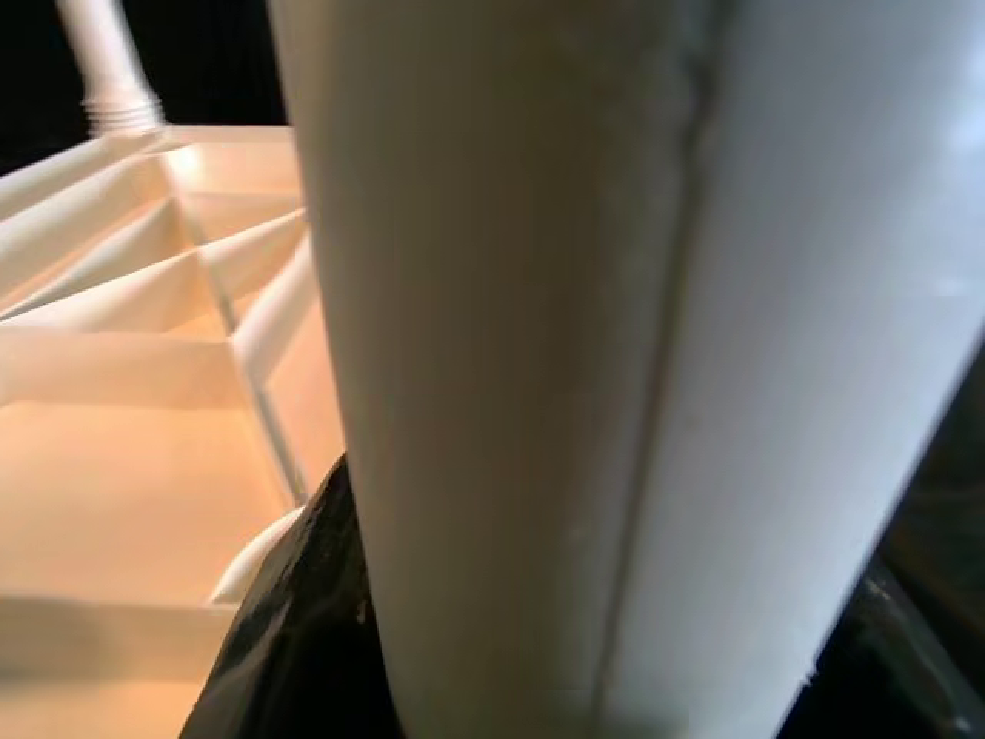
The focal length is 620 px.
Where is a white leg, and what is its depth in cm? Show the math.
Position in the image: (120, 103)
Edge pixels: (80, 72), (136, 57)
Size in the image = sqrt((136 - 80)**2 + (72 - 57)**2) = 58 px
Real size ~ 4.2 cm
Distance = focal length * real size / size in the image = 620 * 4.2 / 58 = 44.9 cm
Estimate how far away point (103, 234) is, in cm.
34.0
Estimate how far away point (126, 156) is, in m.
0.438
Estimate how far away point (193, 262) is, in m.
0.293
